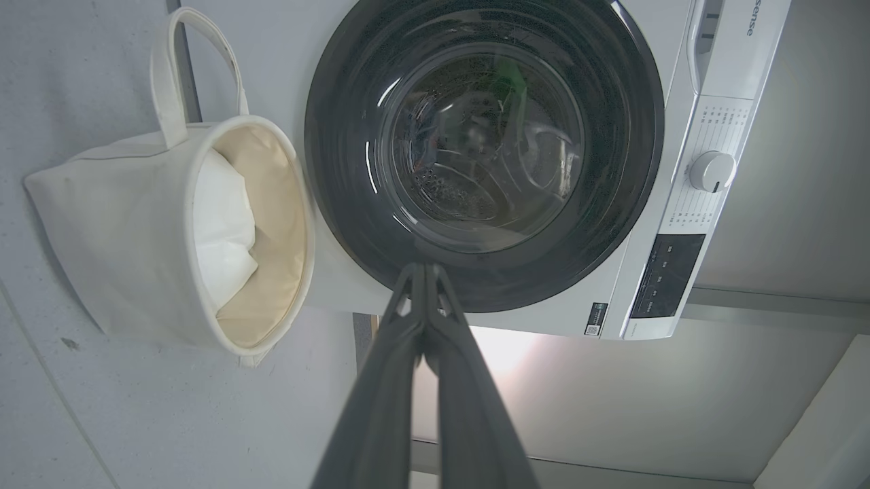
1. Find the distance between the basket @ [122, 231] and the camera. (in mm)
319 millimeters
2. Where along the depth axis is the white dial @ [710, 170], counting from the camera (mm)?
440 millimeters
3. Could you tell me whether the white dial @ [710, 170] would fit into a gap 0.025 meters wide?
nope
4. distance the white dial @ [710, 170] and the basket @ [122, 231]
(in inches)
27.4 inches
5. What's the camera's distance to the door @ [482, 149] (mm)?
508 millimeters
